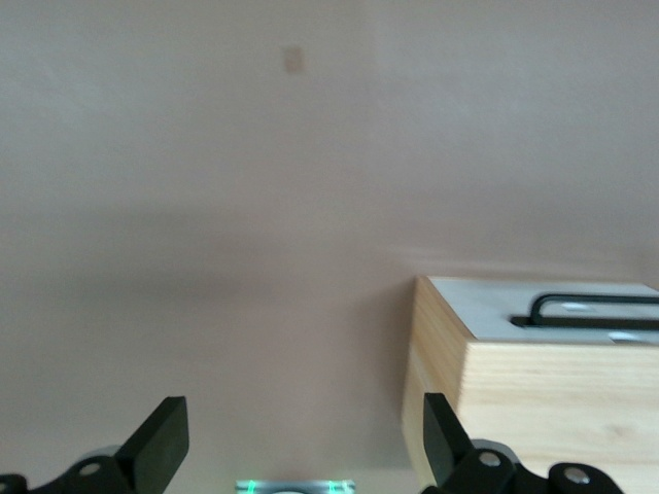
How far into the scene is the surface at (322, 409), counting from the camera, in meters? Leave out the unit.

0.627

distance from camera to the surface at (149, 38), in meters? Leave out the unit.

0.476

What's the camera's distance to the surface at (573, 234), in meters? Leave out the unit.

0.561

Which is closer: the surface at (136, 451), the surface at (517, 295)?

surface at (136, 451)

Of the surface at (524, 344) and the surface at (67, 303), which is a longer way from the camera?

surface at (67, 303)

Estimate how far the surface at (517, 295) lies from the surface at (322, 409) in the physical scene. Give it in meters. Leave out the unit.

0.338

